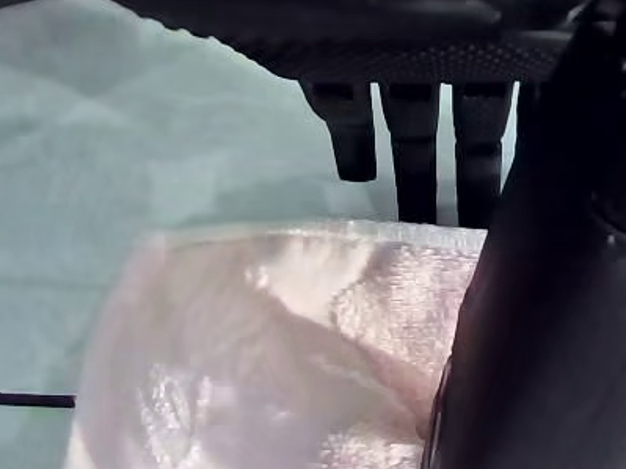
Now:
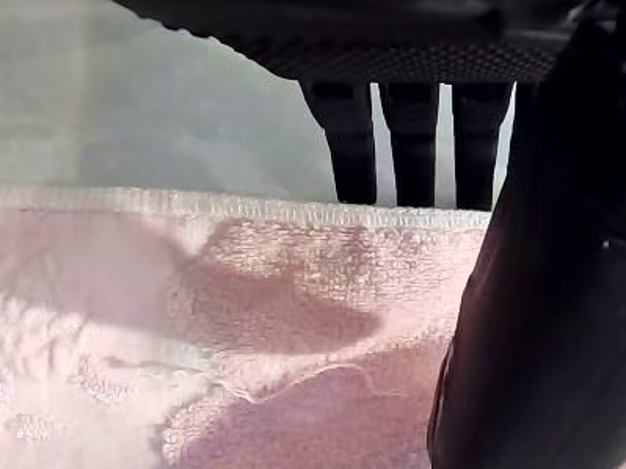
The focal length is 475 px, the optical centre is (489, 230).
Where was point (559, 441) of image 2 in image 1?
on the gripper
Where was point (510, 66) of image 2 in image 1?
on the gripper
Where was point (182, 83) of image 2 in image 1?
hidden
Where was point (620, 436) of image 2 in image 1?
on the gripper
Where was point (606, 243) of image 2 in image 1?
on the gripper
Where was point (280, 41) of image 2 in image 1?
on the gripper
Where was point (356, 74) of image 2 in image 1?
on the gripper
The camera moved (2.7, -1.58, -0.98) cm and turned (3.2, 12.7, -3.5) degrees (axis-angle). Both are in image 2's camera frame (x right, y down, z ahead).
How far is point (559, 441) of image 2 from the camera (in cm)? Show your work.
Match in image 1: it moves with the camera, so can't triangulate
Estimated depth ≈ 6.2 cm
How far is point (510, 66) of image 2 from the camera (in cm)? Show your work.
Match in image 1: it moves with the camera, so can't triangulate
Estimated depth ≈ 6.4 cm
